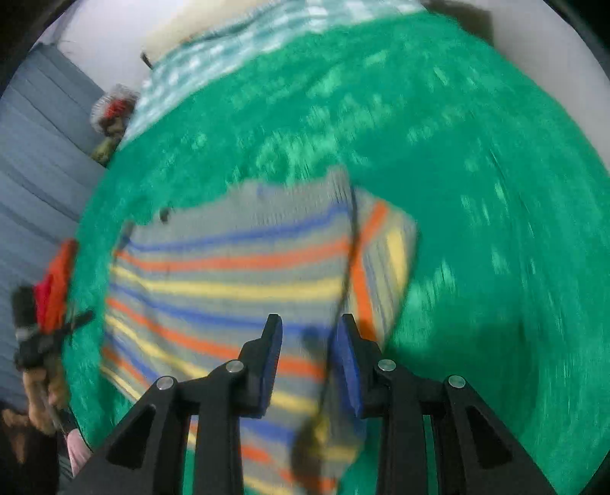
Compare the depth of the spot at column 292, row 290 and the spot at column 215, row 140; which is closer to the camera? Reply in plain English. Of the spot at column 292, row 290 and the spot at column 215, row 140, the one in front from the camera's view is the spot at column 292, row 290.
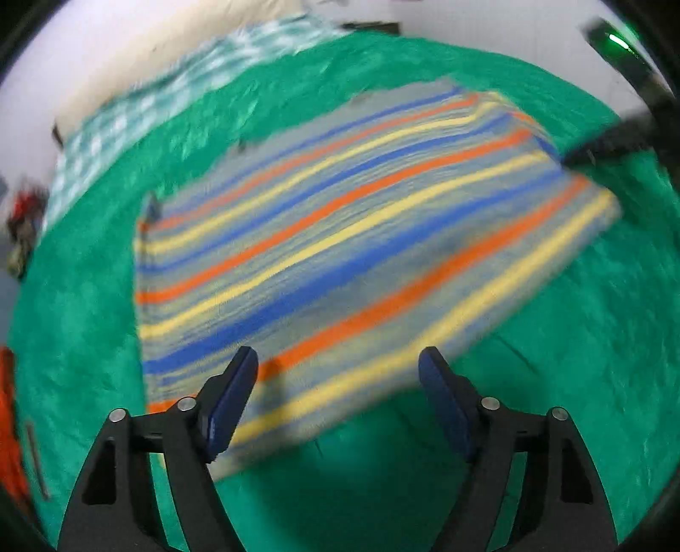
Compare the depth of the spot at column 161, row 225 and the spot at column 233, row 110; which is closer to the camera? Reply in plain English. Of the spot at column 161, row 225 and the spot at column 233, row 110, the one in front from the camera's view is the spot at column 161, row 225.
